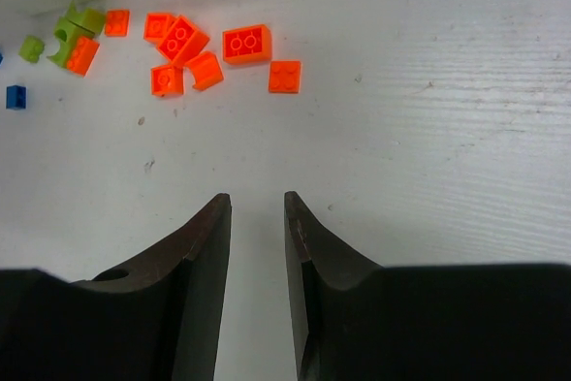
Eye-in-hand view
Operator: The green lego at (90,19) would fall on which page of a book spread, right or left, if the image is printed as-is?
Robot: Left
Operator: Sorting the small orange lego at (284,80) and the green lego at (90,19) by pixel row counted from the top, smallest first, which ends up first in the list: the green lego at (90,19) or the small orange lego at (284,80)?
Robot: The green lego
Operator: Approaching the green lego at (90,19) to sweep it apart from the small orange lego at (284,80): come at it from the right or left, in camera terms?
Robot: Right
